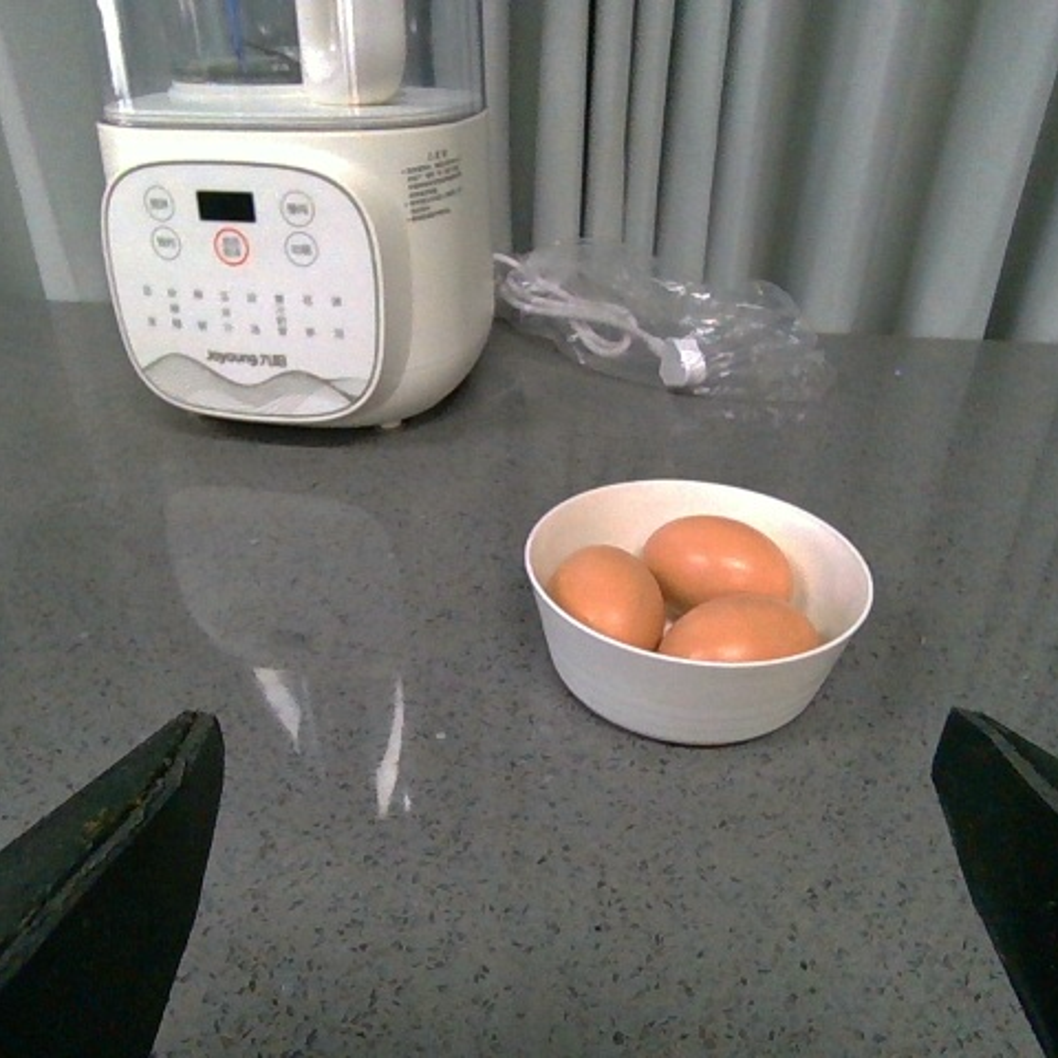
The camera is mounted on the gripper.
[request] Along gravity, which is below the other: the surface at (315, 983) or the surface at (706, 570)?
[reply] The surface at (315, 983).
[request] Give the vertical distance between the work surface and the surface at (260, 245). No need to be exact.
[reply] Approximately 12 cm.
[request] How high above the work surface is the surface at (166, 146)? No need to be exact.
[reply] Approximately 16 cm.
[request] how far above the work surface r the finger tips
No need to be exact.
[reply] Approximately 14 cm.
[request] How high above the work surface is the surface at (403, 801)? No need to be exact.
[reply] Approximately 0 cm.
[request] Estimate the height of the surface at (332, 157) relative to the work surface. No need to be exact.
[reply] Approximately 16 cm.
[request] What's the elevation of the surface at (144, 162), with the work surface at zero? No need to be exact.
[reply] Approximately 15 cm.
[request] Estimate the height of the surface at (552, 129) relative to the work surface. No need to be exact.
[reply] Approximately 15 cm.
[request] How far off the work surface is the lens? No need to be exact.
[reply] Approximately 21 cm.
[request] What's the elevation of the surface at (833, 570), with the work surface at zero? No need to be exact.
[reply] Approximately 4 cm.
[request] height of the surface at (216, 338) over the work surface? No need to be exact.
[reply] Approximately 7 cm.
